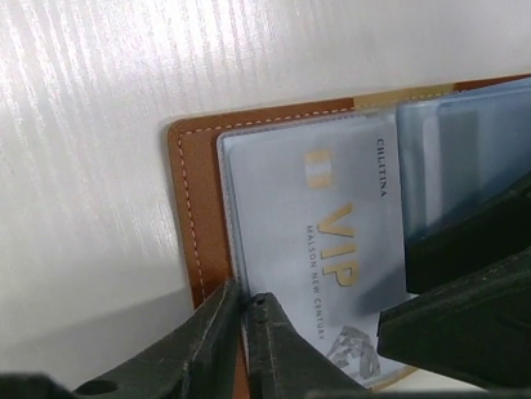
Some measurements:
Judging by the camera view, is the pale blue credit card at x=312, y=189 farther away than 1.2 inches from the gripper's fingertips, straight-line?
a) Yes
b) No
a)
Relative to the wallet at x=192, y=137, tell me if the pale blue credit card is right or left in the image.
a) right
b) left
a)
